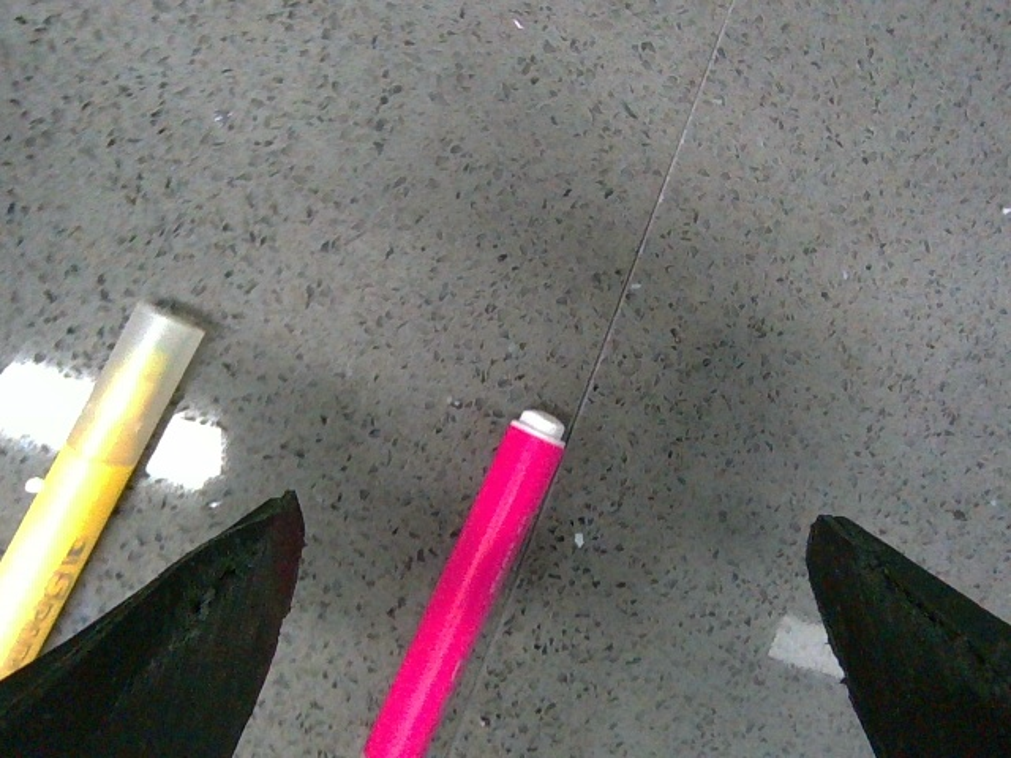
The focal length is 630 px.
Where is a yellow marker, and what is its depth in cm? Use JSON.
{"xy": [60, 528], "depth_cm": 13.1}
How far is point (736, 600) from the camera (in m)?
0.18
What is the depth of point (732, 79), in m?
0.18
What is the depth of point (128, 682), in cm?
6.3
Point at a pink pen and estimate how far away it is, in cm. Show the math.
Location: (528, 457)
Opposite edges: (440, 578), (493, 602)
Apparent span = √((493 - 440)² + (602 - 578)²) = 58 px
Actual span ≈ 1.5 cm
Depth = focal length × actual span / apparent span = 630 × 1.5 / 58 = 16.3 cm
